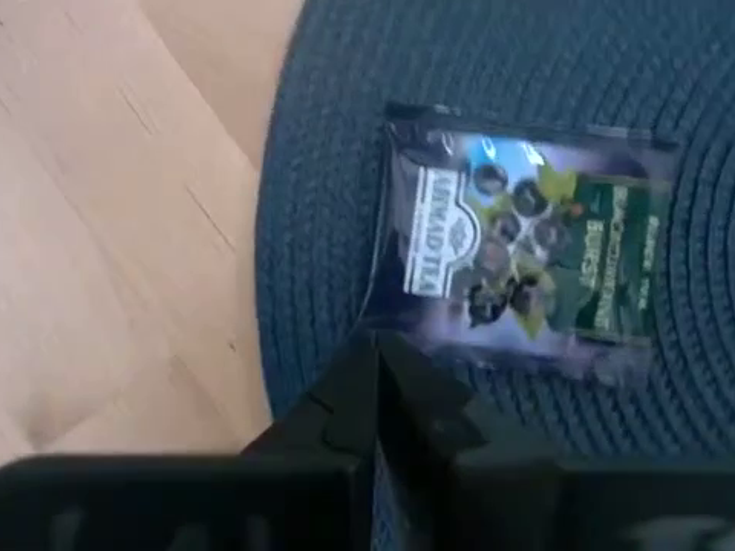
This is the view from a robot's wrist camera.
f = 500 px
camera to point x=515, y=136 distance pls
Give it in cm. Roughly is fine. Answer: 14 cm
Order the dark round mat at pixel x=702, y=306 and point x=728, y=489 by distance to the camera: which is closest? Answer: point x=728, y=489
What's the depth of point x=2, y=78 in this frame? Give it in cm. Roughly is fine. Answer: 13 cm
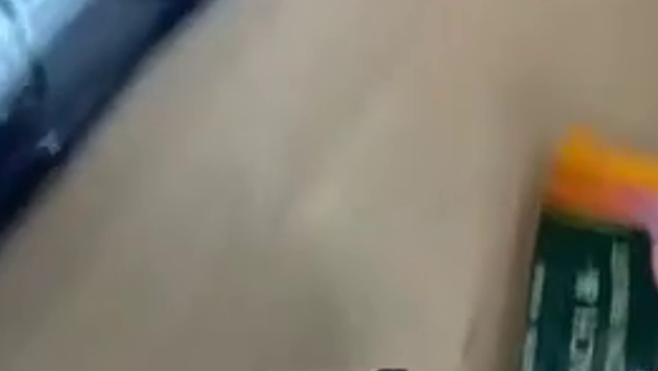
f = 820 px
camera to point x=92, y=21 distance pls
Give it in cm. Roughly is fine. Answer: 10 cm
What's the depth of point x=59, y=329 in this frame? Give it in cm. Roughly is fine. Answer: 10 cm
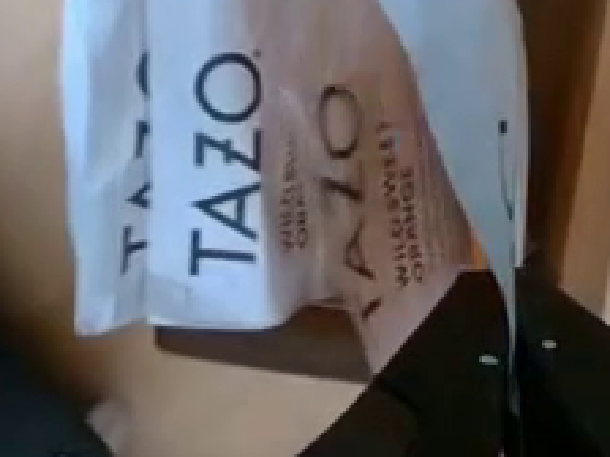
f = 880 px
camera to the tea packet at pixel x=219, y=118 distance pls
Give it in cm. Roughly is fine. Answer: 12 cm
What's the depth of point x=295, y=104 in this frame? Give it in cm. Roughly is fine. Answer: 12 cm
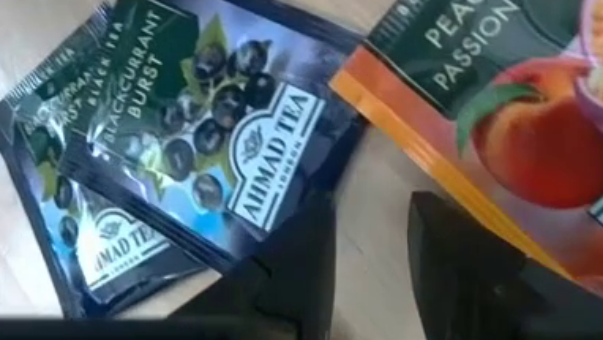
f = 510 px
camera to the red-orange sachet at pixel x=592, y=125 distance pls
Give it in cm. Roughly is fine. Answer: 9 cm
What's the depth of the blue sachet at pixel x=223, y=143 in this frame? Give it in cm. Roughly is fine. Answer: 12 cm
